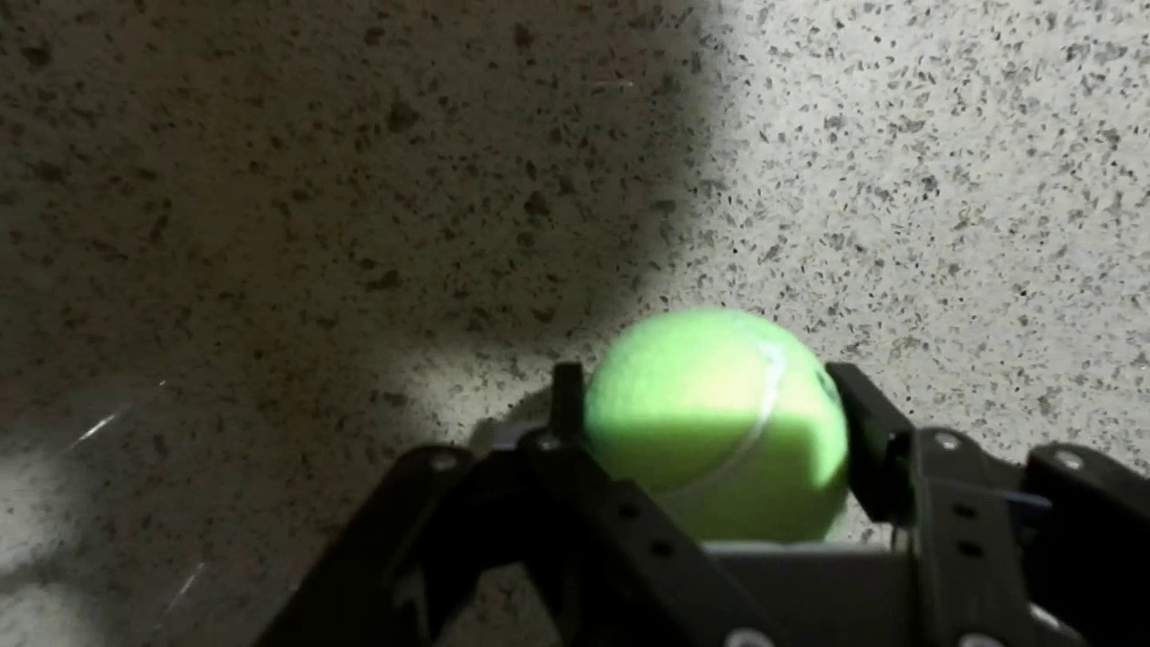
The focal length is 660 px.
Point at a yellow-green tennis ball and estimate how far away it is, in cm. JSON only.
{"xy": [716, 420], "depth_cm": 13.2}
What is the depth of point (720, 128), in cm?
25.8
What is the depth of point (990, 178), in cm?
27.3
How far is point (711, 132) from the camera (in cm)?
25.8
